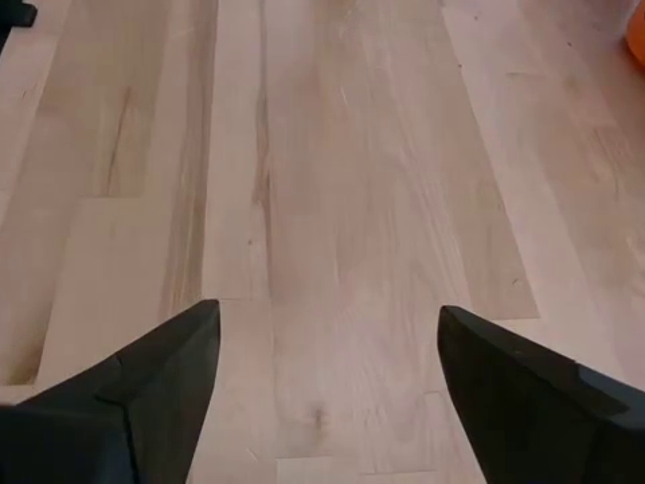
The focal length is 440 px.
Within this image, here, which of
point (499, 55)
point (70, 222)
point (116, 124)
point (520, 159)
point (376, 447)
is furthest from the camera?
point (499, 55)

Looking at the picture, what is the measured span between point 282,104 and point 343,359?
8.73 inches

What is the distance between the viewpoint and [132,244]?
292mm

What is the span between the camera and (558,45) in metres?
0.47

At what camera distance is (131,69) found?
0.37 meters

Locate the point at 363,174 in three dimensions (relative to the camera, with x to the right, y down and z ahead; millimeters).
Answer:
(32, -54, 351)

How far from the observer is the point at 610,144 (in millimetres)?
409

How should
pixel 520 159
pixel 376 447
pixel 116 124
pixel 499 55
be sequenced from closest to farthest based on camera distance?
pixel 376 447
pixel 116 124
pixel 520 159
pixel 499 55

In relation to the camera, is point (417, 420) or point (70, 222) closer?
point (417, 420)

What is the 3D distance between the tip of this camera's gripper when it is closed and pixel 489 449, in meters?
0.04

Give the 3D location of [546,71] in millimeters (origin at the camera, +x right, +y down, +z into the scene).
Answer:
(222, -169, 446)

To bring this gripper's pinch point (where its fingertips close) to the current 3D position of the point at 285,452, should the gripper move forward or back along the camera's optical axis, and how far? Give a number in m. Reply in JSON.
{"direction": "forward", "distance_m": 0.136}

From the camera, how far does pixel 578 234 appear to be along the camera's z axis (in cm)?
35.4

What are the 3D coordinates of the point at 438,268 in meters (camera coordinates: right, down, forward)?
(0.083, 0.019, 0.320)

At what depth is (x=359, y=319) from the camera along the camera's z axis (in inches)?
11.48

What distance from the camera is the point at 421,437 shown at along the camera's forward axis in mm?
262

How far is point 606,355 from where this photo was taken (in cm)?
30.7

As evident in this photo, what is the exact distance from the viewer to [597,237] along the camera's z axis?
0.35 meters

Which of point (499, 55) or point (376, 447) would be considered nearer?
point (376, 447)

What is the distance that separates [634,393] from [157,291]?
0.859 ft

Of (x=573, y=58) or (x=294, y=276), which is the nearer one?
(x=294, y=276)

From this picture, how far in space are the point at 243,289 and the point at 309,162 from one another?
12.1 centimetres

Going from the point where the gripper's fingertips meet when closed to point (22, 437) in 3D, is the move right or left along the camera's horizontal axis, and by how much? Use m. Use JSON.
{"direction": "left", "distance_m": 0.030}

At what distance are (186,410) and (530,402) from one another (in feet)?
0.20

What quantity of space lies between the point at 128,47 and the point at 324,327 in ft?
1.00

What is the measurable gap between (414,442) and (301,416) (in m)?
0.07

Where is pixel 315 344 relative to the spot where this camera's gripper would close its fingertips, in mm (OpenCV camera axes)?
(-9, 47, 169)
